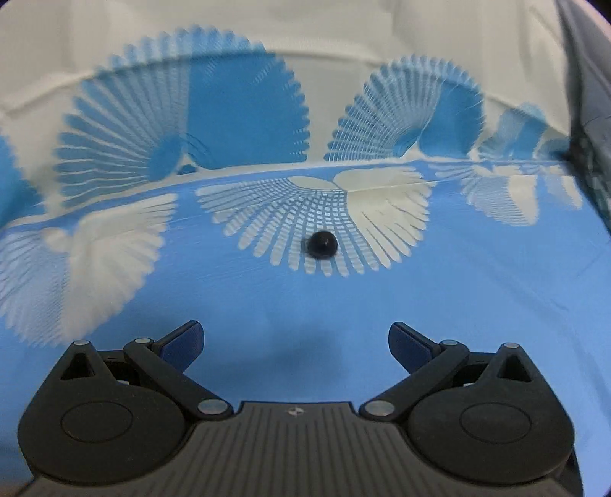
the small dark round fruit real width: 27 mm
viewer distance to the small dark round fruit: 245 mm
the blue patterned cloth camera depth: 220 mm
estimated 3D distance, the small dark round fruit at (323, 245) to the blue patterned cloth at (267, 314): 75 mm
